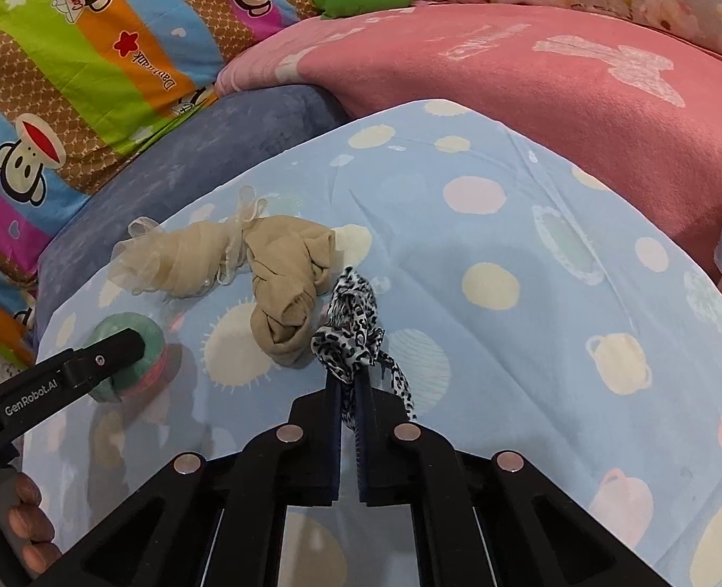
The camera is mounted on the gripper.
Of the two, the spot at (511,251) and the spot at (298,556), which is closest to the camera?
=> The spot at (298,556) is closer.
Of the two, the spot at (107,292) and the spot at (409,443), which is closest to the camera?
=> The spot at (409,443) is closer.
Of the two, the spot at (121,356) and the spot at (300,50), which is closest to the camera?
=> The spot at (121,356) is closer.
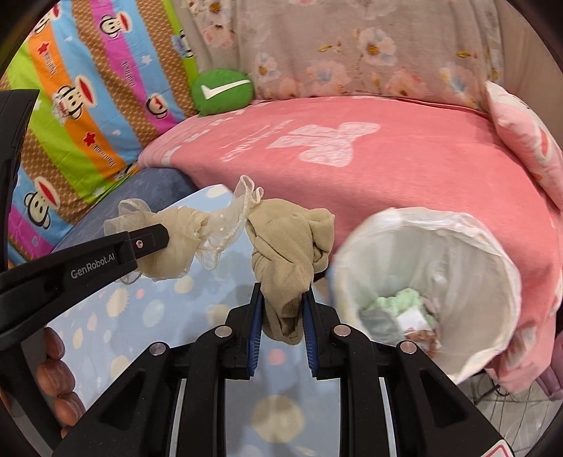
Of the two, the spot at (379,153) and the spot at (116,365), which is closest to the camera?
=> The spot at (116,365) is closer.
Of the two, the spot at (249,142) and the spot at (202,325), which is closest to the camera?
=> The spot at (202,325) is closer.
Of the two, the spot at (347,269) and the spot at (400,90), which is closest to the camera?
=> The spot at (347,269) is closer.
